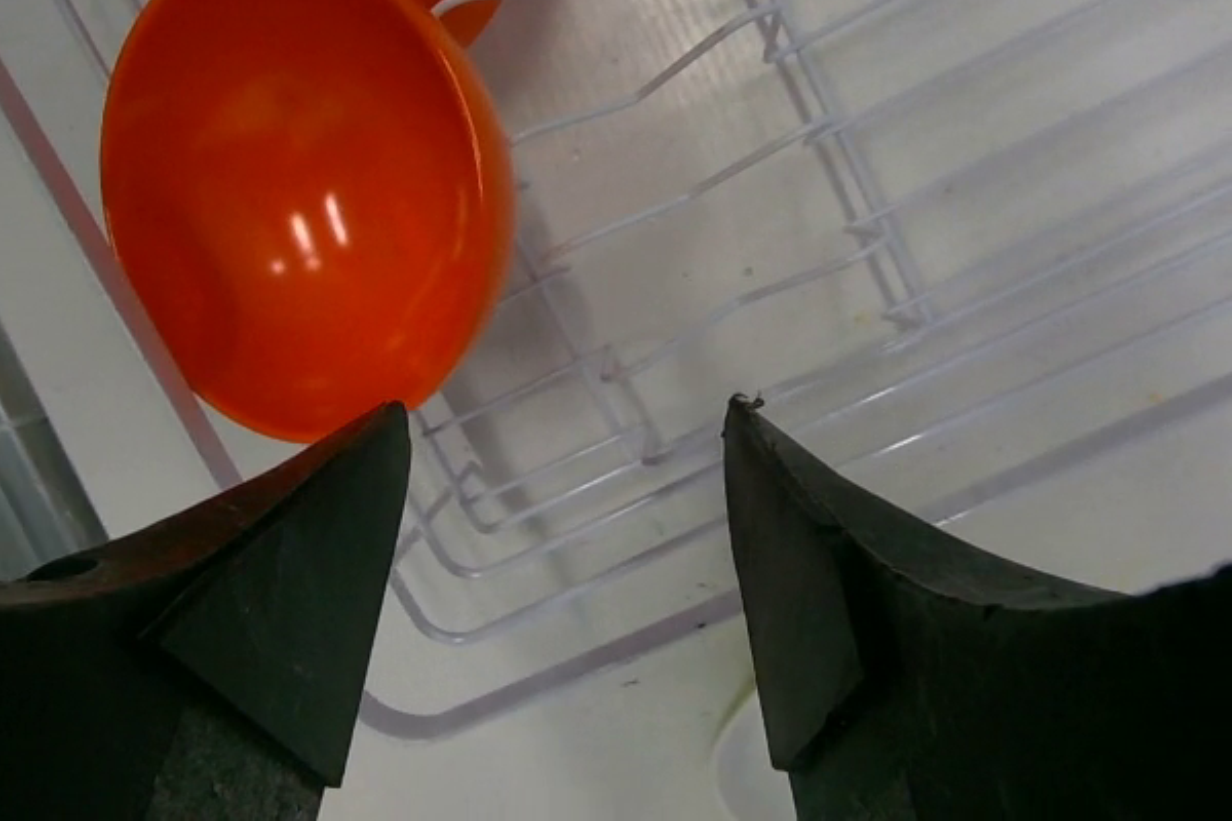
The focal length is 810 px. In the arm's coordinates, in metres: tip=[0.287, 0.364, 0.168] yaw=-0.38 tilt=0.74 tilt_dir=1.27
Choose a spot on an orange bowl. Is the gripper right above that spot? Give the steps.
Orange bowl: at (298, 185)
Where the gripper would land: (612, 317)
Offset right in the image ≈ -0.074 m
Offset up in the image ≈ 0.045 m
Image right, in the arm's axes = (cos(yaw), sin(yaw)) = (cos(-0.38), sin(-0.38)) = (0.929, -0.371)
Image up, in the arm's axes = (-sin(yaw), cos(yaw)) = (0.371, 0.929)
Move = offset right · image right + offset up · image up = -0.074 · (0.929, -0.371) + 0.045 · (0.371, 0.929) = (-0.052, 0.069) m
Goal = tip + move = (0.287, 0.364) + (-0.052, 0.069) = (0.235, 0.433) m
Length of the move = √((-0.052)² + 0.069²) = 0.086 m
Lined up (within 0.02 m)? 0.086 ≥ 0.02, so no
